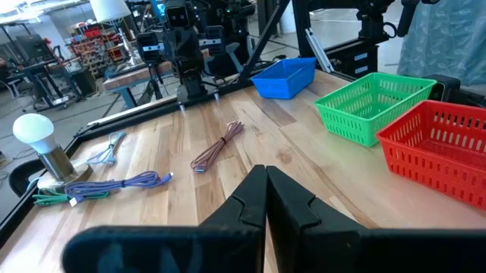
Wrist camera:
[request] Which way should the green basket located at (358, 109) slide to reach the nearer side edge of the photo, right or left?
[reply] right
[request] Swinging the camera left or right: which one points it more away from the red basket located at (433, 139)?
[reply] left
